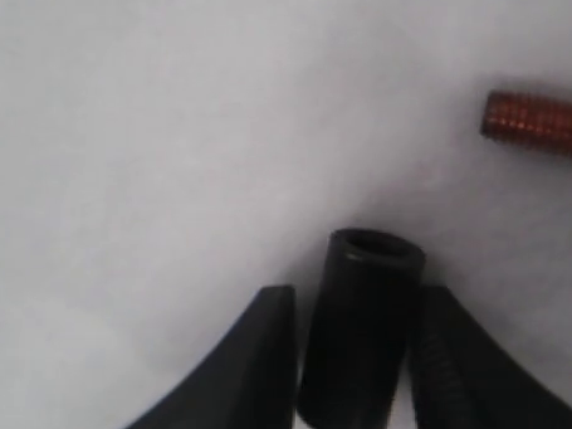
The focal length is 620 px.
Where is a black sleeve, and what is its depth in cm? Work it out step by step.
Position in the image: (362, 362)
Endpoints: (311, 324), (405, 346)
Size in the image = sqrt((405 - 311)^2 + (346 - 324)^2) = 97 px
Real size: about 1.7 cm
Distance from the camera = focal length * real size / size in the image = 620 * 1.7 / 97 = 10.9 cm
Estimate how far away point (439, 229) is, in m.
0.119
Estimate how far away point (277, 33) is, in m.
0.115
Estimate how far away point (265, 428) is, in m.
0.085
